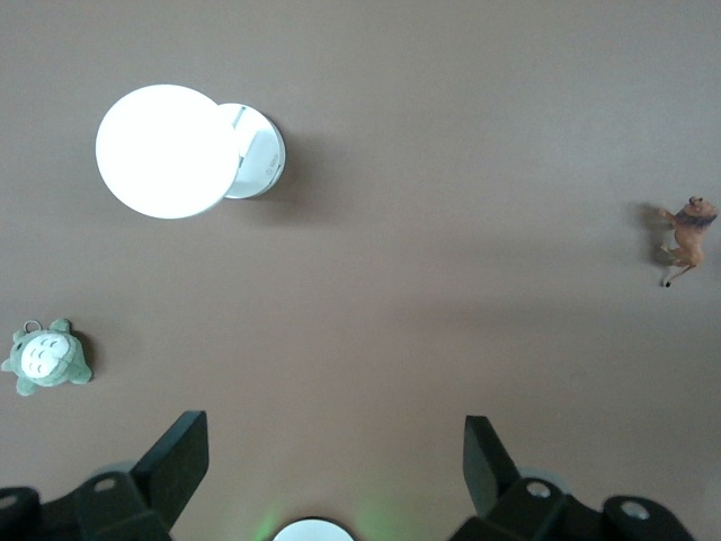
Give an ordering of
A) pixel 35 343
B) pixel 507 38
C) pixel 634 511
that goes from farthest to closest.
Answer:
pixel 35 343, pixel 507 38, pixel 634 511

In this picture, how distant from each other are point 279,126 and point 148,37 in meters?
0.20

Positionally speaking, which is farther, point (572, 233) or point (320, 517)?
point (320, 517)

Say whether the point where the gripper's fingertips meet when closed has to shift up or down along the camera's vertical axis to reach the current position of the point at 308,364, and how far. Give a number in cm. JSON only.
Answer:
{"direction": "down", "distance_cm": 7.0}

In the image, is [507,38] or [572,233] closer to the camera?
[507,38]

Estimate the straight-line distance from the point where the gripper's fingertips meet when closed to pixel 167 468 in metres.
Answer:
0.06

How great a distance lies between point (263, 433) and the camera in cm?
67.2

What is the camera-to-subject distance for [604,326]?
0.63 meters

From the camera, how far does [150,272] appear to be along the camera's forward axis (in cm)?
62.2

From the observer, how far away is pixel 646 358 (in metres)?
0.64

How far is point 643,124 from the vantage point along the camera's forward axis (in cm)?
57.5

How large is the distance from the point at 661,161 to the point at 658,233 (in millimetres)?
98

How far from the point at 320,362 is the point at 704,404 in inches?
23.04

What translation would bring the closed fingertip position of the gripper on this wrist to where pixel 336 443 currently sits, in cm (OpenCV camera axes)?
(-3.3, 19.8, 51.0)

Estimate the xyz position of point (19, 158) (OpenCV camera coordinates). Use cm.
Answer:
(-46.9, -16.0, 59.0)

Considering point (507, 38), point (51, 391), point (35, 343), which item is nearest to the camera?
point (507, 38)

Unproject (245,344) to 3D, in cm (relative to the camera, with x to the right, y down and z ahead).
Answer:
(-17.5, 10.1, 64.2)

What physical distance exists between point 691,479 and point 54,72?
109.8 cm

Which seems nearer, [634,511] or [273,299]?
[634,511]

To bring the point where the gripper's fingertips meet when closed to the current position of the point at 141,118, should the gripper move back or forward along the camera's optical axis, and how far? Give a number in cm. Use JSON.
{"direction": "forward", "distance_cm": 20.4}

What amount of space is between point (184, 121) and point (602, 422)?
2.277 ft

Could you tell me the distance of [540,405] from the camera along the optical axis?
2.160ft

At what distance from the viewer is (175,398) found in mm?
662

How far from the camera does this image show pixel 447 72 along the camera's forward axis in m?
0.56

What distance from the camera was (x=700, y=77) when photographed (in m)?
0.56

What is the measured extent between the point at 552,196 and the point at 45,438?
845 mm

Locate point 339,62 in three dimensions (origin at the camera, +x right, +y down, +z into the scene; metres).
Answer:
(-0.032, -0.276, 0.563)
